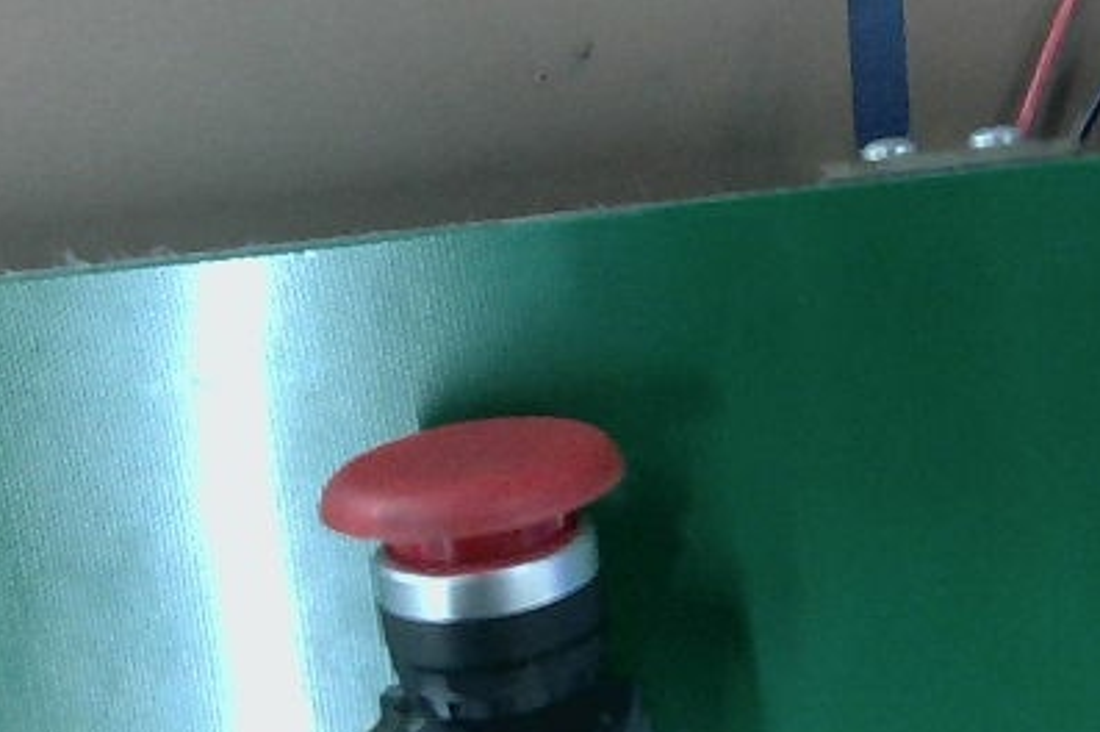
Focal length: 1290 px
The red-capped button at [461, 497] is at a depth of 6.2 in.
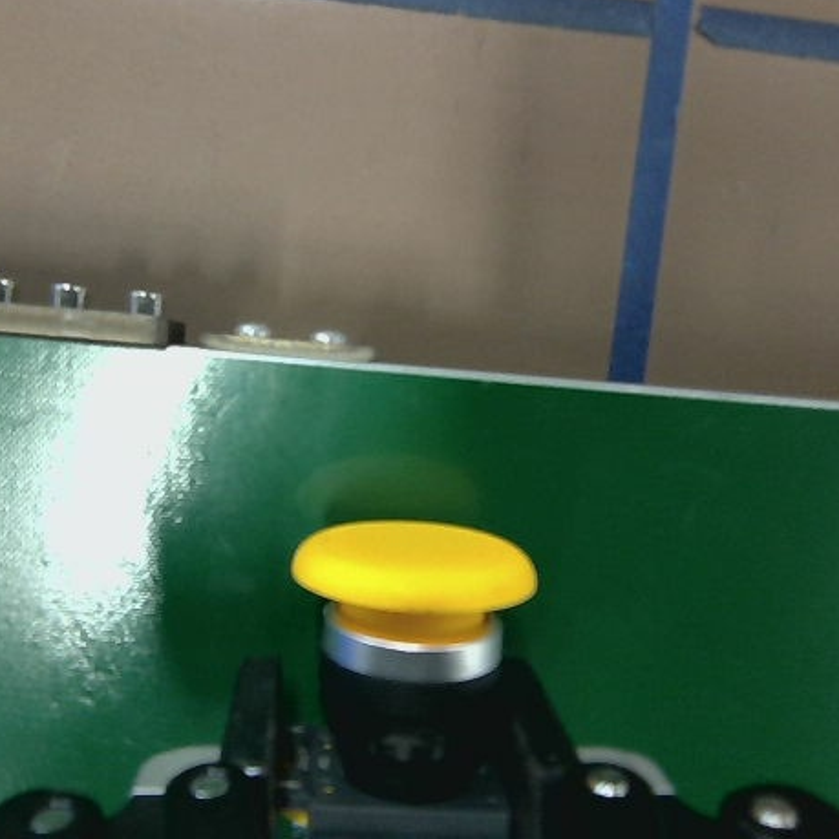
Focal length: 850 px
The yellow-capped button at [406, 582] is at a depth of 5.2 in.
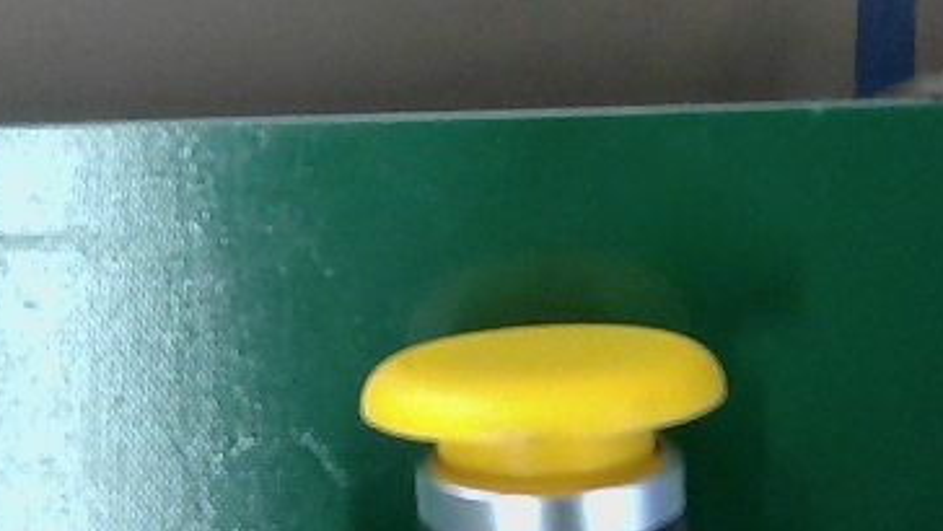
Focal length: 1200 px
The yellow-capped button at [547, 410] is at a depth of 4.9 in.
